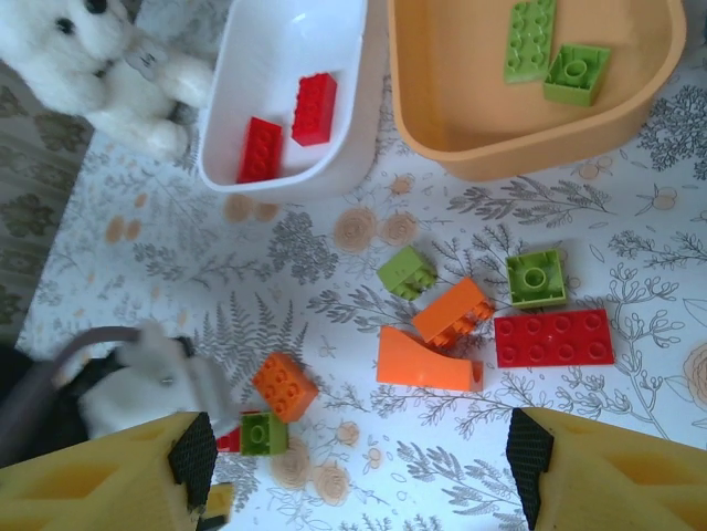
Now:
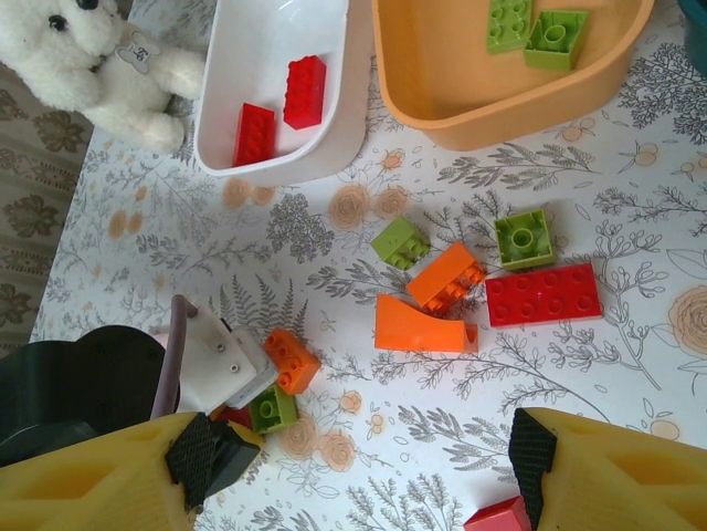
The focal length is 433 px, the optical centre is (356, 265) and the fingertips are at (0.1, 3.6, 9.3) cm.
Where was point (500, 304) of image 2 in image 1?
[509, 345]
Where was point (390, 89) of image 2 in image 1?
[404, 115]
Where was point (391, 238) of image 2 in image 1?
[398, 268]
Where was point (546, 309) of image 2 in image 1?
[556, 353]
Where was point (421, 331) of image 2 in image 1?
[426, 366]
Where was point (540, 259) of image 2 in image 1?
[552, 301]
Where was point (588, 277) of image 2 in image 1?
[601, 323]
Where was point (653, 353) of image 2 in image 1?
[666, 406]
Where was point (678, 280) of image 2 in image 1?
[695, 331]
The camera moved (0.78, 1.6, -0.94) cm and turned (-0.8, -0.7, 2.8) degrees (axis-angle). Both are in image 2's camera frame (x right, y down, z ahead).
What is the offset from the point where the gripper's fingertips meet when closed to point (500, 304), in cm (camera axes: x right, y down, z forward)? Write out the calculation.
Match in image 1: (509, 345)
Lens distortion: small
With the camera's turn undone = (509, 345) rotated by (0.8, 0.7, -2.8) degrees = (518, 331)
Shift in y = 331 - 304 = 27 px
Pixels from centre = 331 - 265 = 66 px
Depth = (focal length * move down - pixels from centre * move ahead) / shift = (433 * 1.6 - 66 * (-0.94)) / 27 = (692.8 - (-62.04)) / 27 = 754.84 / 27 = 28.0 cm
Right of the camera = (x - centre x) * depth / focal length = (500 - 356) * 28.0 / 433 = 9.3 cm
Down from the camera = (y - centre y) * depth / focal length = (304 - 265) * 28.0 / 433 = 2.5 cm
Offset = (right, down, depth) - fingertips = (9.3, 2.5, 28.0) - (0.1, 3.6, 9.3) = (9.2, -1.1, 18.7) cm
Is that point where the fingertips would close? no
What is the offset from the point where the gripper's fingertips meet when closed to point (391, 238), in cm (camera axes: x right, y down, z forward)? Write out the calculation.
Match in image 1: (398, 268)
Lens distortion: small
With the camera's turn undone = (398, 268) rotated by (0.8, 0.7, -2.8) degrees = (403, 260)
Shift in y = 260 - 238 = 22 px
Pixels from centre = 260 - 265 = -5 px
Depth = (focal length * move down - pixels from centre * move ahead) / shift = (433 * 1.6 - (-5) * (-0.94)) / 22 = (692.8 - 4.7) / 22 = 688.1 / 22 = 31.3 cm
Right of the camera = (x - centre x) * depth / focal length = (391 - 356) * 31.3 / 433 = 2.5 cm
Down from the camera = (y - centre y) * depth / focal length = (238 - 265) * 31.3 / 433 = -2.0 cm
Offset = (right, down, depth) - fingertips = (2.5, -2.0, 31.3) - (0.1, 3.6, 9.3) = (2.4, -5.6, 22.0) cm
Is that point where the fingertips would close? no
